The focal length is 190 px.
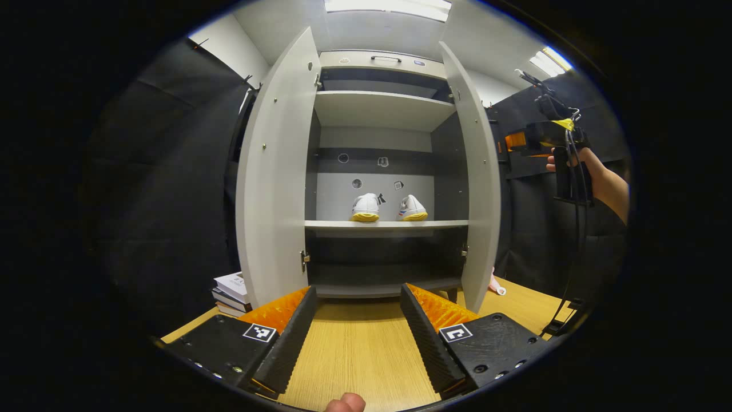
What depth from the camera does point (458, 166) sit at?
0.512 meters

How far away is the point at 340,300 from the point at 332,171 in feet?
1.806

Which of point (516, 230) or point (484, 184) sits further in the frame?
point (516, 230)

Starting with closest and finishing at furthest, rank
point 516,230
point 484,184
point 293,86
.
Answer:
point 293,86 → point 484,184 → point 516,230

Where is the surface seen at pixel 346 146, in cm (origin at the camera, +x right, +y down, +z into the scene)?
(-7.2, -28.5, 70.7)

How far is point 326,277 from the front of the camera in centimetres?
49.7

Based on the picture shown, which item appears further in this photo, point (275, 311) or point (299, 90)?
point (299, 90)

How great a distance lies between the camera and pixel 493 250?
1.045ft

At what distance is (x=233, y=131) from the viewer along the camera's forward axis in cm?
73.8

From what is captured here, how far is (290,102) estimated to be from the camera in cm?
27.9

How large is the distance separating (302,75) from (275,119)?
0.199 m

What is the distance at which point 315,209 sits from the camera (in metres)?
0.713

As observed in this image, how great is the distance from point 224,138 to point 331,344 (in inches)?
42.55

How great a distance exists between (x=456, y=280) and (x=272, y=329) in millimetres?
522

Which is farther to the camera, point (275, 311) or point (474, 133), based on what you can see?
point (474, 133)

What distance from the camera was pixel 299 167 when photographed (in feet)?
1.295

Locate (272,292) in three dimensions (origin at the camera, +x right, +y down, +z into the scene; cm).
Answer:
(-14.3, 14.9, 23.0)

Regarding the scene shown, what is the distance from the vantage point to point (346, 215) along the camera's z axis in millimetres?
720

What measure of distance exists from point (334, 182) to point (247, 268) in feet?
1.871

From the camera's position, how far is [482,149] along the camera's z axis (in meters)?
0.346

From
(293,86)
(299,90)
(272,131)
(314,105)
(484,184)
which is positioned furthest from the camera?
(314,105)

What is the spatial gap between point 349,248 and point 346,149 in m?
0.446

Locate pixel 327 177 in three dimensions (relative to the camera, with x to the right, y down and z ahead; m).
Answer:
(-0.145, -0.139, 0.710)
